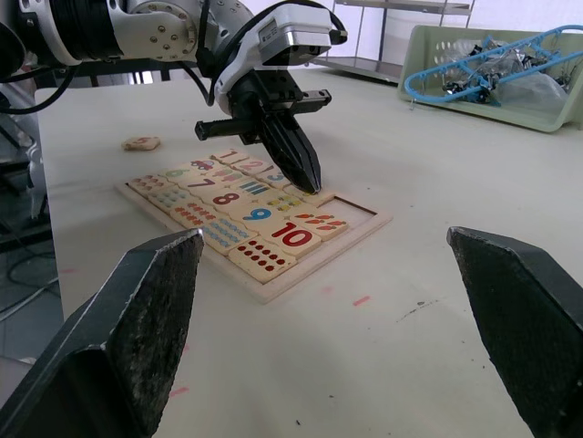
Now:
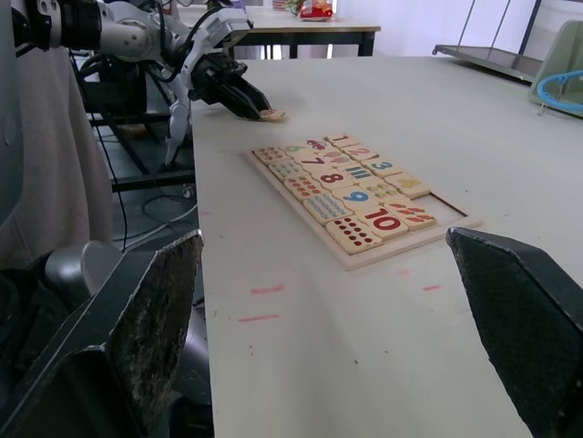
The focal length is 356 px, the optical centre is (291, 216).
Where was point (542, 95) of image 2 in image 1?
[410, 91]
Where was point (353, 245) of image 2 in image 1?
[265, 271]
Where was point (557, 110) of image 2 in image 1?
[425, 104]
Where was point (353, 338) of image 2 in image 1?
[288, 392]
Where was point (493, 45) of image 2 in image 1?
[356, 54]
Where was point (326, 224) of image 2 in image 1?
[228, 253]
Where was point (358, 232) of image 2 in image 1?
[267, 254]
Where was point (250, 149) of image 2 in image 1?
[123, 181]
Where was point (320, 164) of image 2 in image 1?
[210, 186]
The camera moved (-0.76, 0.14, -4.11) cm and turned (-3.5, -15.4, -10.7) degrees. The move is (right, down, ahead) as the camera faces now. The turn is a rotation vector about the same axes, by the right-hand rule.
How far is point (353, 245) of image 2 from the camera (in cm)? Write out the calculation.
Match in image 1: (265, 271)
Lens distortion: small
Corrected for the turn = (265, 271) rotated by (3.5, 15.4, 10.7) degrees = (353, 253)
Shift in y = 253 − 245 = 8 px, too small to triangulate
Estimated depth ≈ 24.5 cm
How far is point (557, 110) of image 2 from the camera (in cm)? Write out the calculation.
Match in image 1: (425, 104)
Lens distortion: too large to triangulate
Estimated depth ≈ 51.3 cm
